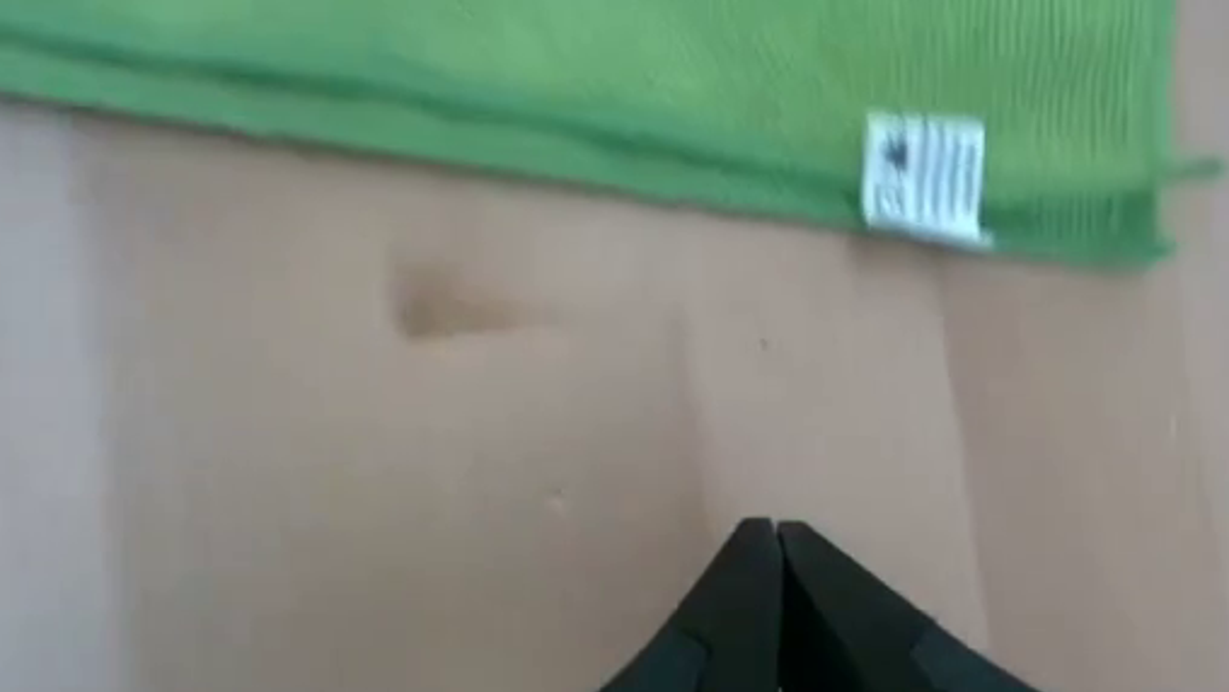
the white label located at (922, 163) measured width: 2.0 cm
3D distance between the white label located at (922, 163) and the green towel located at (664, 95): 4.5 cm
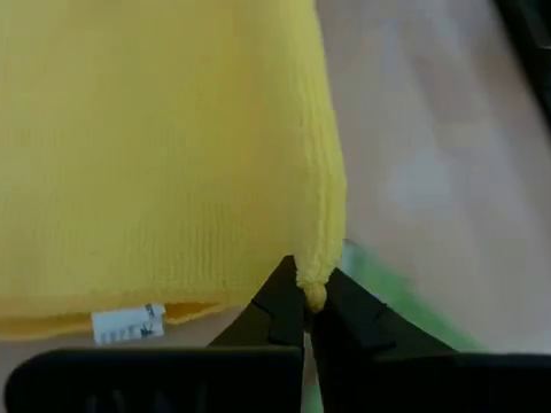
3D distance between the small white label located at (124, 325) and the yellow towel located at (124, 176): 5.3 cm
